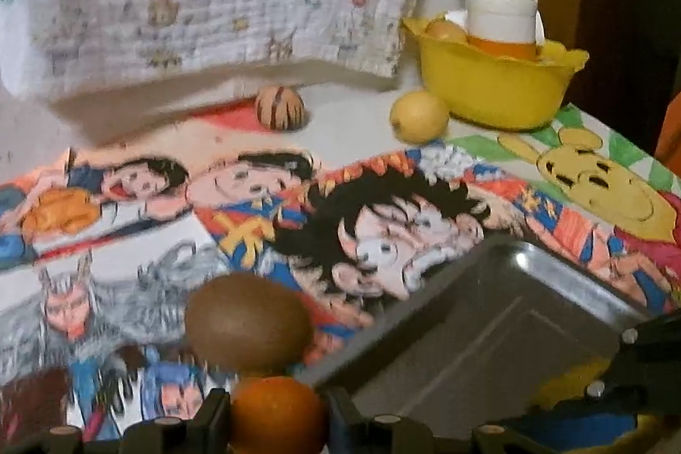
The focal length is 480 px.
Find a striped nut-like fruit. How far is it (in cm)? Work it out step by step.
Pixel: (280, 106)
Opposite edges: (255, 108), (304, 108)
Apparent span = 304 - 255 = 49 px
Actual span ≈ 5.0 cm
Depth = focal length * actual span / apparent span = 480 * 5.0 / 49 = 49.0 cm
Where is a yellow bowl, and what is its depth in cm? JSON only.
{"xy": [495, 91], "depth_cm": 43.6}
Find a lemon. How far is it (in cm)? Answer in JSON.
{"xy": [420, 118], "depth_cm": 42.8}
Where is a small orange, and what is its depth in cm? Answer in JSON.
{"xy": [277, 423], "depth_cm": 14.5}
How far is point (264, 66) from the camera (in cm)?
45.0
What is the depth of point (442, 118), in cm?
43.2
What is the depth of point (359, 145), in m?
0.457
